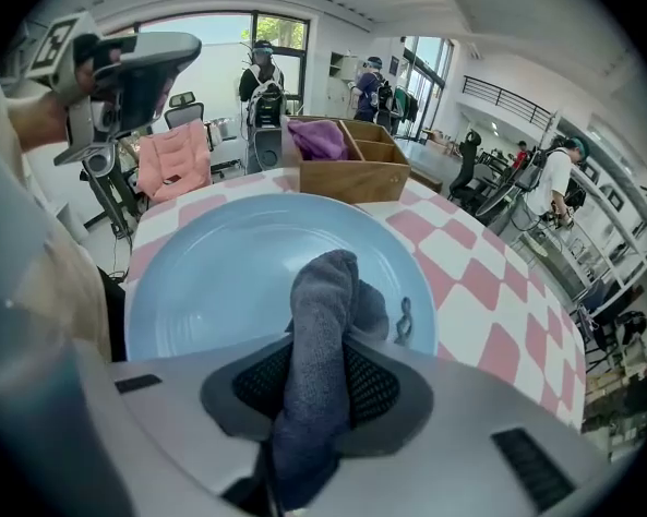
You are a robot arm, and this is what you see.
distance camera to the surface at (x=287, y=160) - 258 mm
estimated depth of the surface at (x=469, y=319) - 143 mm
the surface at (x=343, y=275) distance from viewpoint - 101 mm
